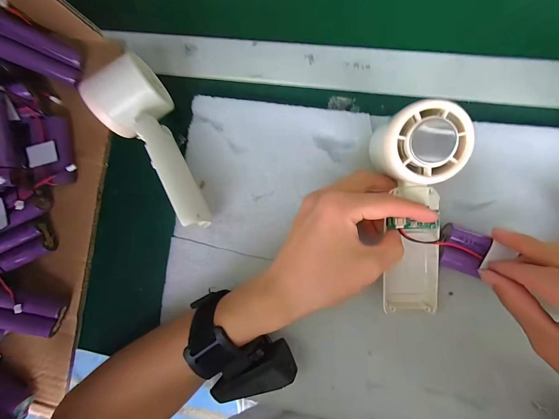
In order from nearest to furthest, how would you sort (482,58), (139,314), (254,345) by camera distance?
(254,345), (482,58), (139,314)

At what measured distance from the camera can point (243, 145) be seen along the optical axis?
241 mm

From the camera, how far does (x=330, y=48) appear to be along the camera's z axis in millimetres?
242

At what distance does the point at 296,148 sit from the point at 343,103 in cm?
6.5

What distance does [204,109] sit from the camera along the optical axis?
0.243m

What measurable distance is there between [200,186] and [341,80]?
0.171 metres

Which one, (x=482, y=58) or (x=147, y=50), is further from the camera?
(x=147, y=50)

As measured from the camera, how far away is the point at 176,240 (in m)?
0.246

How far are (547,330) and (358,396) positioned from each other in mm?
151

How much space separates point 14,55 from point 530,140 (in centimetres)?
46.1

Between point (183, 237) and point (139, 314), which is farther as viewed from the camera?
point (139, 314)

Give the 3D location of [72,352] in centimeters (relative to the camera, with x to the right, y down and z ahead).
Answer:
(-21.7, 14.9, 26.3)

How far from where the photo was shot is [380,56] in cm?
23.7

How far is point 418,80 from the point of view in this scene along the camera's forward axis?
0.786ft

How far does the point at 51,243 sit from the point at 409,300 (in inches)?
13.75

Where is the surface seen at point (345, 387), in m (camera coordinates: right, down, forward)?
(0.060, 0.162, 0.229)

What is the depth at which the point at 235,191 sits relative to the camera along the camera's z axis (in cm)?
24.3

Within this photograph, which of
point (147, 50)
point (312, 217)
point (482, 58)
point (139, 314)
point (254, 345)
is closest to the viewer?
point (312, 217)

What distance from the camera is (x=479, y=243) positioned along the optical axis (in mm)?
203

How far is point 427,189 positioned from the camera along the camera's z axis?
19.5cm

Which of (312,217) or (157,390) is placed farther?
(157,390)

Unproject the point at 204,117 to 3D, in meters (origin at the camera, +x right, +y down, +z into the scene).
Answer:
(-0.073, -0.089, 0.244)

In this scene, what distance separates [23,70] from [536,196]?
48.1 centimetres
